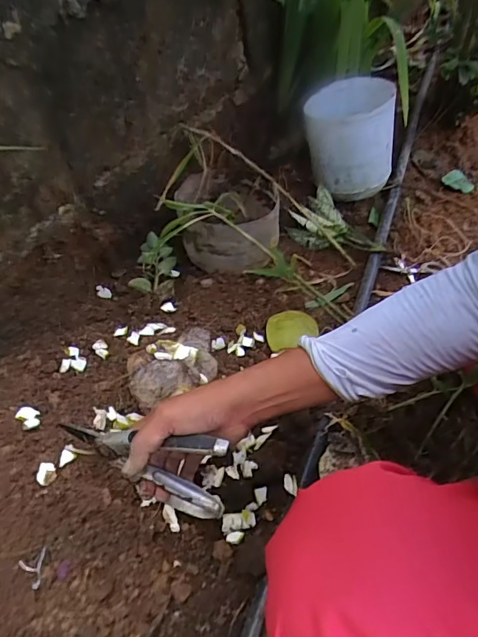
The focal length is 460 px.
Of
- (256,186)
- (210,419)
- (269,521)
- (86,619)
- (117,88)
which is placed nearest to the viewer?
(210,419)

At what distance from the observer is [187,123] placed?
770 millimetres

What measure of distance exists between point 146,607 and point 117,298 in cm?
44.3

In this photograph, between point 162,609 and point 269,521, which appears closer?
point 162,609

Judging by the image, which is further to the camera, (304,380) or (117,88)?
(117,88)

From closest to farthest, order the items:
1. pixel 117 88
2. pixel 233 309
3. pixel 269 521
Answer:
pixel 269 521
pixel 117 88
pixel 233 309

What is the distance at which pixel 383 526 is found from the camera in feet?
0.652

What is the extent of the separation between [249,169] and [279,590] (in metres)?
0.709

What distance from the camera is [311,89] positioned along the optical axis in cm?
100.1

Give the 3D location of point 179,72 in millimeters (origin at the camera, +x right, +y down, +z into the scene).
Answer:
(-91, -378, 703)

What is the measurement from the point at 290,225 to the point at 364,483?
66.5 cm

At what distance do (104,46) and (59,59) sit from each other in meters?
0.079

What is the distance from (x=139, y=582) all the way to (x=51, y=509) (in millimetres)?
124

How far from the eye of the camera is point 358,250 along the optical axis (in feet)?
2.687

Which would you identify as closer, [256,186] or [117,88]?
[117,88]

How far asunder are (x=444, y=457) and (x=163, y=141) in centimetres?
63.5

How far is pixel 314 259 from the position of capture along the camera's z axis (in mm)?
828

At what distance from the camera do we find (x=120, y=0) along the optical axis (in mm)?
542

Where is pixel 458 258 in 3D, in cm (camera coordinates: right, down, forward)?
(41.8, -11.5, 87.2)

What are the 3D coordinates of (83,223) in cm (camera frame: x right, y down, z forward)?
(-22.6, -13.8, 66.5)

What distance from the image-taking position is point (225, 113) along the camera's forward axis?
87.5 centimetres

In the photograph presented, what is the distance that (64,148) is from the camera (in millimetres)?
587

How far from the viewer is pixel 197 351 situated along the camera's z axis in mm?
588
